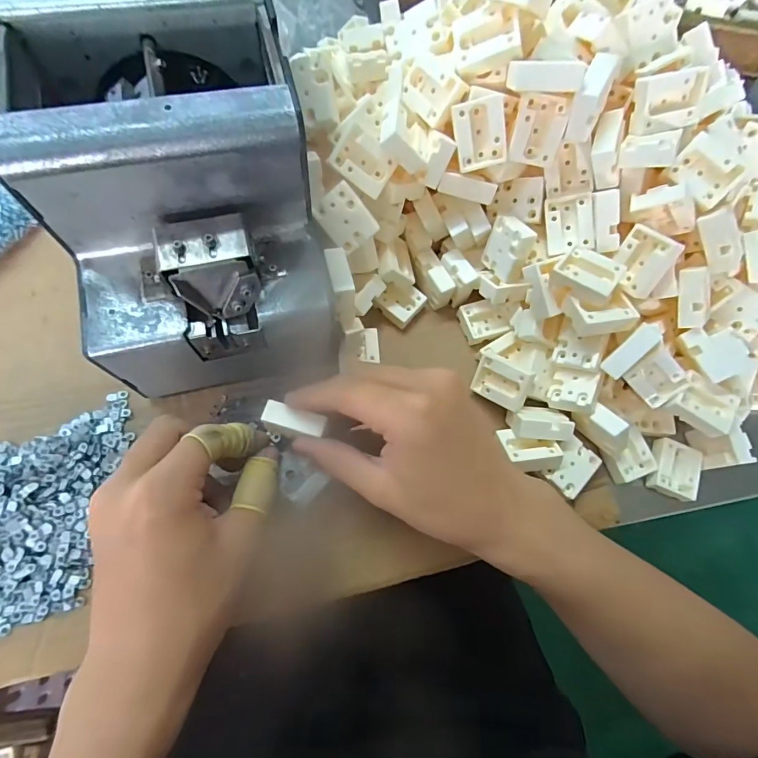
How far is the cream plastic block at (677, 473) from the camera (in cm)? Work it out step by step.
Edges: (680, 442), (669, 497)
Physical size ≈ 3.8 cm
Apparent size = √((680 − 669)² + (497 − 442)²) = 56 px
Focal length ≈ 430 px
Distance = focal length × physical size / apparent size = 430 × 3.8 / 56 = 29.2 cm
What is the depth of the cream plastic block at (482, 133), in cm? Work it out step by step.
Edges: (479, 97), (479, 170)
Physical size ≈ 4.2 cm
Apparent size = 170 − 97 = 73 px
Distance = focal length × physical size / apparent size = 430 × 4.2 / 73 = 24.7 cm
